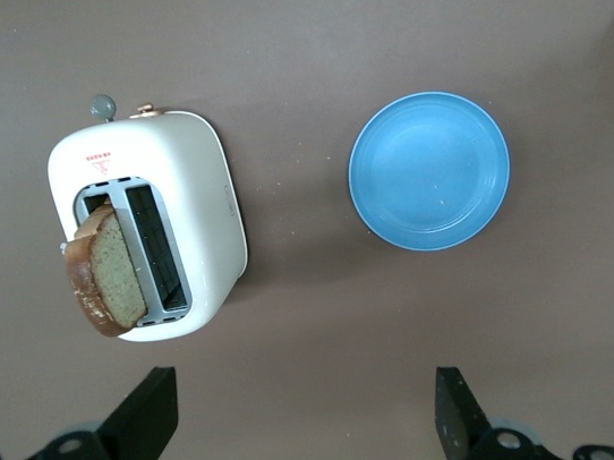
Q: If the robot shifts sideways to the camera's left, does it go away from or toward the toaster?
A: toward
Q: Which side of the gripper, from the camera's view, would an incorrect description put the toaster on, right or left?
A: right
